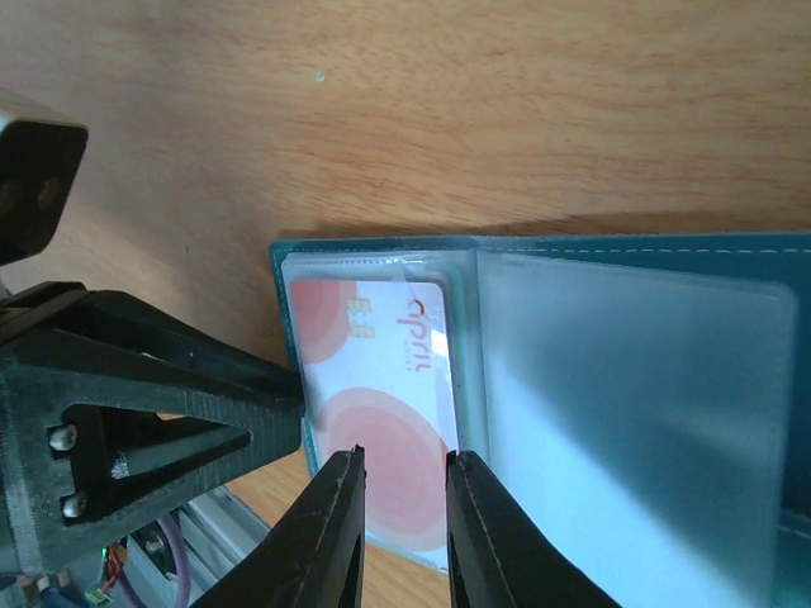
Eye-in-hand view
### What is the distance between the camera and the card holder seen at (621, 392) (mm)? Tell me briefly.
Depth: 99 mm.

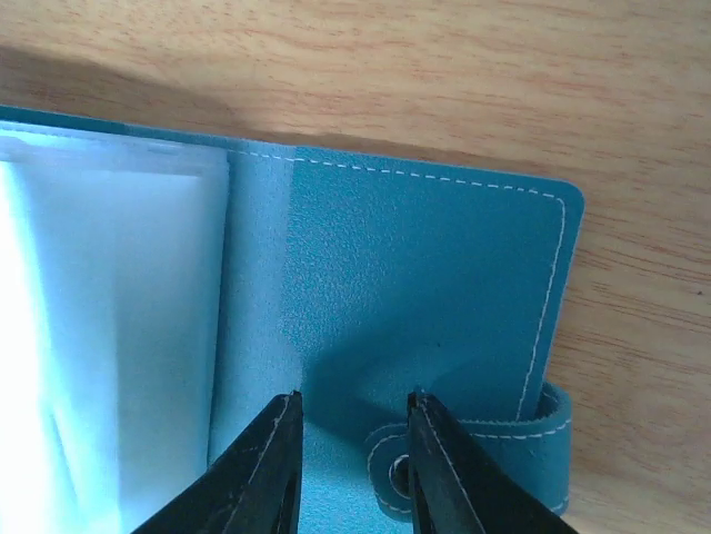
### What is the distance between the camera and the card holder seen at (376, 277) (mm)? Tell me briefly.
Depth: 95 mm.

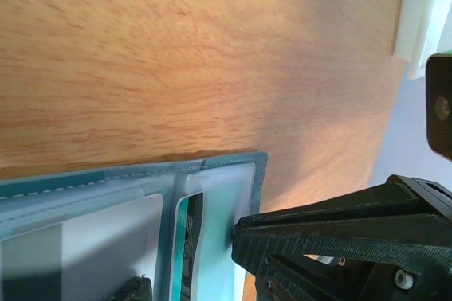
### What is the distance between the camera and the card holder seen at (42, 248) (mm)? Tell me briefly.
Depth: 67 mm.

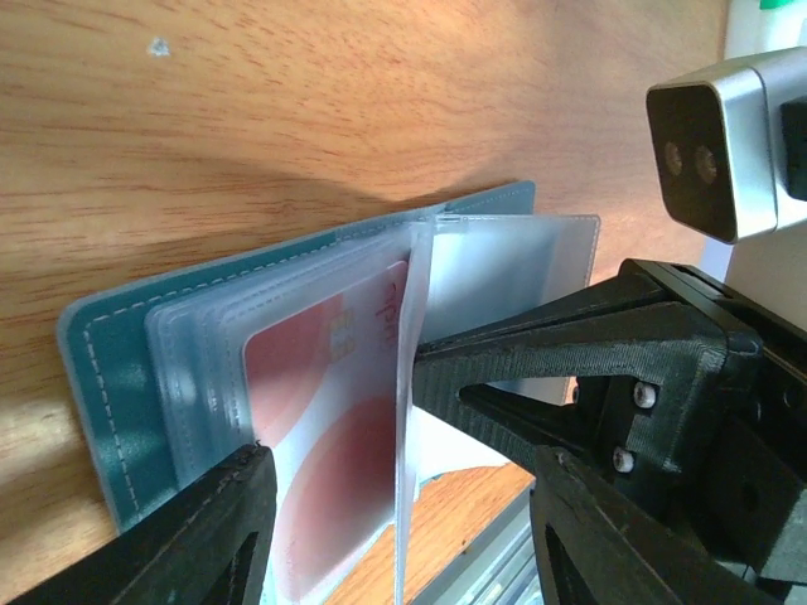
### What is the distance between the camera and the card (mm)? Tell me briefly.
Depth: 112 mm.

